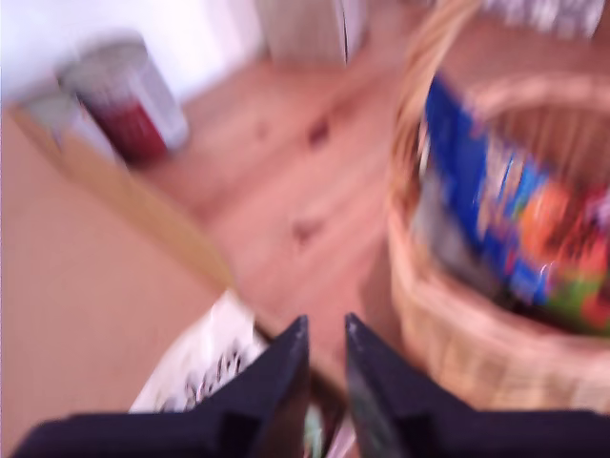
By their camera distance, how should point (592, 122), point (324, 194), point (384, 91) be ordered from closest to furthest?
point (592, 122), point (324, 194), point (384, 91)

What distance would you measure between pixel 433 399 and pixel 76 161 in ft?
1.120

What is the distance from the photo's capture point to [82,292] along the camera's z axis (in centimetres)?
30.2

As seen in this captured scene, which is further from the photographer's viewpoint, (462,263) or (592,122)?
(592,122)

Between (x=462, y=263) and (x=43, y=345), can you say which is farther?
(x=43, y=345)

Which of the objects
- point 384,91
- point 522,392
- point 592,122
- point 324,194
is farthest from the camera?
point 384,91

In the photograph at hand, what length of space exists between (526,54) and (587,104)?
0.316m

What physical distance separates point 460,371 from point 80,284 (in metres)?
0.255

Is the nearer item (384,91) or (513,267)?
(513,267)

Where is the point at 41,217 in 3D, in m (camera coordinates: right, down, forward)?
(-0.206, -0.013, 0.330)

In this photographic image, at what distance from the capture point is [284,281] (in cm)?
39.2

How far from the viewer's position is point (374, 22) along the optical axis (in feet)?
2.238

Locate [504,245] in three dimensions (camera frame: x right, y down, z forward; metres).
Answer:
(0.100, 0.006, 0.224)

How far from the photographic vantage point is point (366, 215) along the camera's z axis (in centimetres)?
42.3

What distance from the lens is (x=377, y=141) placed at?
0.491 meters

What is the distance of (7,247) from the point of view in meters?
0.318

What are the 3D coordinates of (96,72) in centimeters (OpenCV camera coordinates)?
(-24.3, -18.2, 49.0)

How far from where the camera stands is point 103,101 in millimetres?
450

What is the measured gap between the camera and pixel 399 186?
233 mm

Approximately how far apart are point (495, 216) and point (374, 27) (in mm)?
540

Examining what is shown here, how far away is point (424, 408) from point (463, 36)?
0.632 m

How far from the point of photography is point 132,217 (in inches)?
12.82
